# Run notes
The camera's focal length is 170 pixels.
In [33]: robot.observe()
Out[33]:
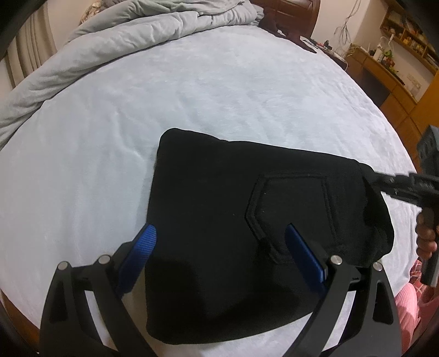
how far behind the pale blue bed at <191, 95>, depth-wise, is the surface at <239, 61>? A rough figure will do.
Approximately 136 mm
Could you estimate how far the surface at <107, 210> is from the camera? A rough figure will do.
Approximately 173 mm
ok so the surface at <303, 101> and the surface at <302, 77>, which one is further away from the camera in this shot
The surface at <302, 77>
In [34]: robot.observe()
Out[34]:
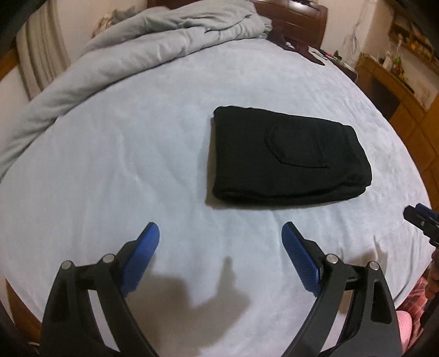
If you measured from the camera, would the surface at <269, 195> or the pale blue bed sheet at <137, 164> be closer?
The surface at <269, 195>
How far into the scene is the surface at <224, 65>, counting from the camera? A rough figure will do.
Approximately 550 mm
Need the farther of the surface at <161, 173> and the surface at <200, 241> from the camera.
The surface at <161, 173>
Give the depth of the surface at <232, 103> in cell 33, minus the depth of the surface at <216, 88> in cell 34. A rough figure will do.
-117 mm
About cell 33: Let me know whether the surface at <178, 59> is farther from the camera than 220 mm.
Yes
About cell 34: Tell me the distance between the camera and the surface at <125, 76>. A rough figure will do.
Approximately 439 mm
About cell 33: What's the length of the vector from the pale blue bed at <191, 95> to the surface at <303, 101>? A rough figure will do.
Approximately 303 mm
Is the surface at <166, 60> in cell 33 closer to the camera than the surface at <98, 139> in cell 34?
No
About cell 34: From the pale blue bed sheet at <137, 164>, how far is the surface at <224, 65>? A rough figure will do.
Approximately 531 mm
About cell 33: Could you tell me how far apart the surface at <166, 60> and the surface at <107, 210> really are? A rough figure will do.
Approximately 466 mm
